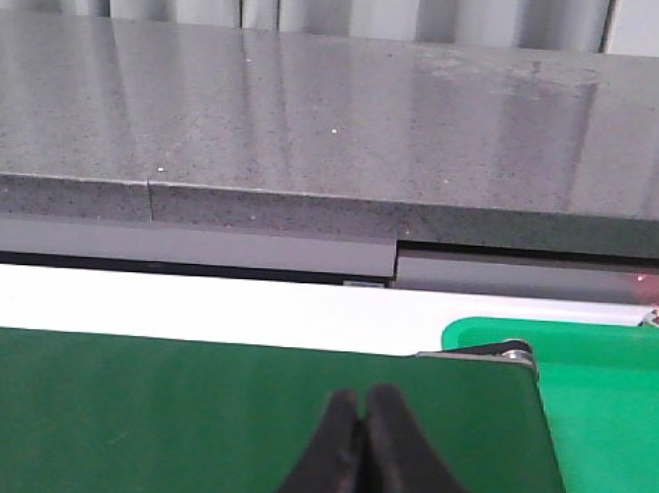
<question>Please report the distance between the lens and the spot at pixel column 160, row 107.
A) 264 mm
B) 153 mm
C) 786 mm
D) 455 mm</question>
<answer>C</answer>
<question>Please report the distance between the lens and the spot at pixel column 259, row 221.
A) 1152 mm
B) 620 mm</question>
<answer>B</answer>
<question>Please report the distance between the lens and the spot at pixel column 627, row 4.
A) 304 mm
B) 579 mm
C) 1103 mm
D) 160 mm</question>
<answer>C</answer>
<question>Please report the distance between the lens and the spot at pixel column 155, row 124.
A) 76 mm
B) 345 mm
C) 736 mm
D) 161 mm</question>
<answer>C</answer>
<question>Please report the distance between the lens and the spot at pixel column 434, row 28.
A) 1148 mm
B) 2160 mm</question>
<answer>A</answer>
<question>Please report the distance between the lens and the spot at pixel column 245, row 308.
A) 1291 mm
B) 612 mm</question>
<answer>B</answer>
